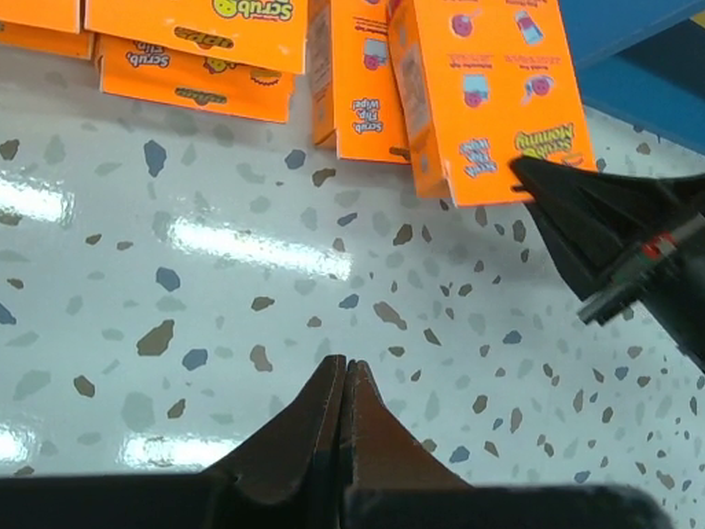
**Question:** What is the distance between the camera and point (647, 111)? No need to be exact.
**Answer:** It's about 0.50 meters away.

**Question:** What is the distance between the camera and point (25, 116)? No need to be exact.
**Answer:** It's about 0.30 meters away.

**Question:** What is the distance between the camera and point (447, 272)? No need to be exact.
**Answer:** It's about 0.41 meters away.

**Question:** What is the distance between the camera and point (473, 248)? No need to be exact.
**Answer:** It's about 0.42 meters away.

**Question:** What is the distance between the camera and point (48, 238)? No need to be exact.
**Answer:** It's about 0.30 meters away.

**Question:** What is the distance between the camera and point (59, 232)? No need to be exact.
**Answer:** It's about 0.31 meters away.

